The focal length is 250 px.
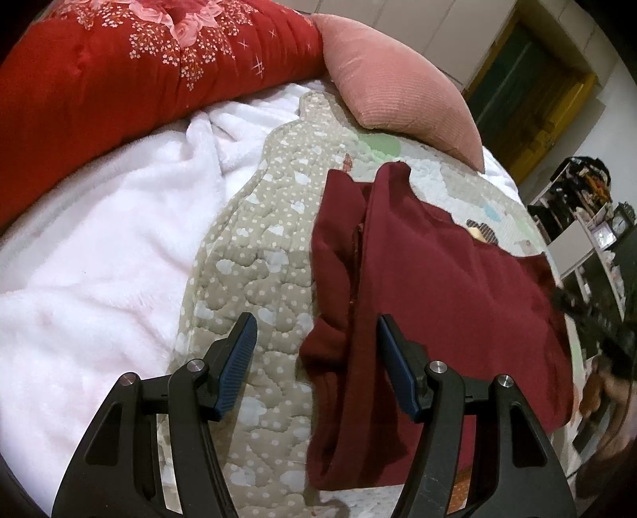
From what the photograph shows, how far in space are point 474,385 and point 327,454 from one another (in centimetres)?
8.2

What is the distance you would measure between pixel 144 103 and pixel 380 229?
23.0 centimetres

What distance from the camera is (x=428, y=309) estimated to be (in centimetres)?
15.6

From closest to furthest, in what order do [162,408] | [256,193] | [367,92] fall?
[162,408] < [256,193] < [367,92]

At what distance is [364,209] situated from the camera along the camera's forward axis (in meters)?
0.18

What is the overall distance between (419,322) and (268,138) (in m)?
0.22

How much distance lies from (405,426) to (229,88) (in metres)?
0.37

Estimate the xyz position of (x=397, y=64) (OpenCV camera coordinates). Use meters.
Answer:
(0.136, -0.325, 0.292)

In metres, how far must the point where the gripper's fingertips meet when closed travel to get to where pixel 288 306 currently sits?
0.03

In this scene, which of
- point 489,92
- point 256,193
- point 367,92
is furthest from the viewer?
point 489,92

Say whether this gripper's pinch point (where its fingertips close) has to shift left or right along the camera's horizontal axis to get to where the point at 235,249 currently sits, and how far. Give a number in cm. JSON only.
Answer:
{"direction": "left", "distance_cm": 5.1}

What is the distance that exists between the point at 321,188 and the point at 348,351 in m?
0.15

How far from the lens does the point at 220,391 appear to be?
6.9 centimetres

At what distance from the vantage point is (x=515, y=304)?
19.7 centimetres

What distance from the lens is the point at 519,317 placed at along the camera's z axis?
0.603ft

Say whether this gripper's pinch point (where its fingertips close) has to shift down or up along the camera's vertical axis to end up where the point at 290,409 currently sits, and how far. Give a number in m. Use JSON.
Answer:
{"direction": "down", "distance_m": 0.044}

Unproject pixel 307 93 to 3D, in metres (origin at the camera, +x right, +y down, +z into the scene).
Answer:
(-0.012, -0.280, 0.343)

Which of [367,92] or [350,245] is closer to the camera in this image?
[350,245]

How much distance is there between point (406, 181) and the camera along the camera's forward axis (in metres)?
0.20

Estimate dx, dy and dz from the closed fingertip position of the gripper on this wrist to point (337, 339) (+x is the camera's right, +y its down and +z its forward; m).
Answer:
(0.013, 0.009, 0.002)

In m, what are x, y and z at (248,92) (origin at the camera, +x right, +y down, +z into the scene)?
(-0.096, -0.241, 0.282)

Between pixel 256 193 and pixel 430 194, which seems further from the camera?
pixel 430 194

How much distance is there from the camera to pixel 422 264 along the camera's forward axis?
0.17 m

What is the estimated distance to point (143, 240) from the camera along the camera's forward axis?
0.457ft

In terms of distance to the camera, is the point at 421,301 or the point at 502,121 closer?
the point at 421,301

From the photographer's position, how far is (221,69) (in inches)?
7.92

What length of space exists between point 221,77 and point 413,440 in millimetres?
369
